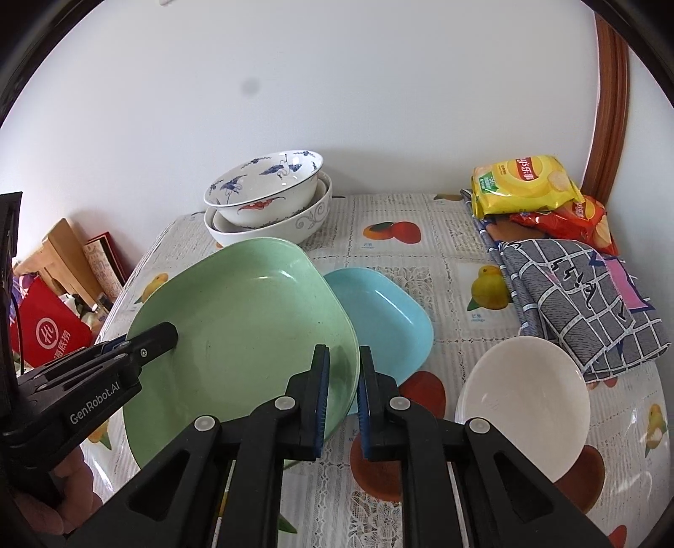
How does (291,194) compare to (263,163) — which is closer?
(291,194)

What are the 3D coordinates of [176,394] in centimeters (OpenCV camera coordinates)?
(-10.8, 6.9, 13.3)

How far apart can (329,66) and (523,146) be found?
0.381 meters

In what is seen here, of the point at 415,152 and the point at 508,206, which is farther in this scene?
the point at 415,152

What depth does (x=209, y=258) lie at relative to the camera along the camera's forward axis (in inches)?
6.40

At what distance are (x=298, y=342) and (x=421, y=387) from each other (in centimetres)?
13.6

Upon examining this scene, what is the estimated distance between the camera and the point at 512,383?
0.181 metres

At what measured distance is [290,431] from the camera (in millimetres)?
68

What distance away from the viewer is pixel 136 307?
1.066ft

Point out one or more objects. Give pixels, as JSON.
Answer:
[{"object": "checked cloth", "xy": [576, 296]}]

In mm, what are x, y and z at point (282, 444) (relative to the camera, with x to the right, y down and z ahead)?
(-17, 45, 63)

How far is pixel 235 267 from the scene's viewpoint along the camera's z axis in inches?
6.71

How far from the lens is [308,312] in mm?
150

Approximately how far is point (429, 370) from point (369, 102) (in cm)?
39.9

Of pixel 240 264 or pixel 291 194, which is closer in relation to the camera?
pixel 240 264

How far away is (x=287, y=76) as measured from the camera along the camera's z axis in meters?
0.313

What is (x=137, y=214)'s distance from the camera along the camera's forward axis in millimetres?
498

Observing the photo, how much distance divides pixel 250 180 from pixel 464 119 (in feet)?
1.269
